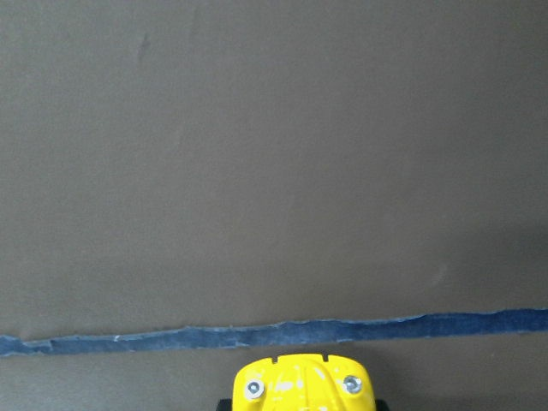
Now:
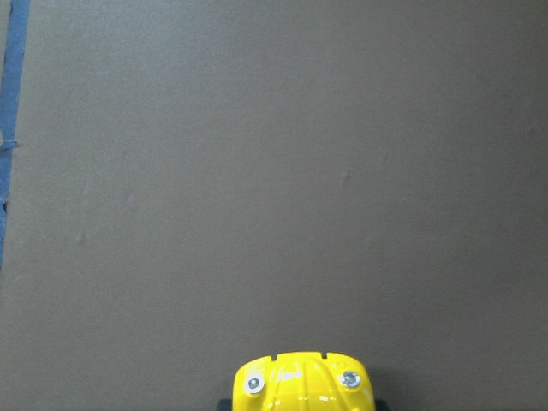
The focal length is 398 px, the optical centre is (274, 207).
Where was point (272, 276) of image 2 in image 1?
[64, 185]
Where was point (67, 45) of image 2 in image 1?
out of view
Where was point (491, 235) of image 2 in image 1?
[335, 120]
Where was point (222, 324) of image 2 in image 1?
[13, 242]
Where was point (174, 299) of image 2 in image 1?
out of view
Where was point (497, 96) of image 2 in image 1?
out of view
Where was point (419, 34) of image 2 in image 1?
out of view
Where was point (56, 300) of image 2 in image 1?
out of view
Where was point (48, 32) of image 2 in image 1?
out of view
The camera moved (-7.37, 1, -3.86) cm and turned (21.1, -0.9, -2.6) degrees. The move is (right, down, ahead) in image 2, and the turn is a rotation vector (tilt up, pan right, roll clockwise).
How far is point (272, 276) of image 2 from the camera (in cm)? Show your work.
Same point in image 1: (64, 185)
Lens distortion: small
With the camera's turn undone = (64, 185) rotated by (-21.1, 0.9, 2.6) degrees = (61, 325)
Parallax in x = 61 - 272 = -211 px
Pixels from centre = 61 - 274 = -213 px
Depth = (focal length × move right - pixels from centre × move ahead) / parallax = (398 × (-7.37) - (-213) × (-3.86)) / (-211) = (-2933.26 - 822.18) / (-211) = -3755.44 / (-211) = 17.8 cm
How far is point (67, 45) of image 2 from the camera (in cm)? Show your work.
Same point in image 1: out of view, so can't triangulate
Estimated depth ≈ 20.2 cm
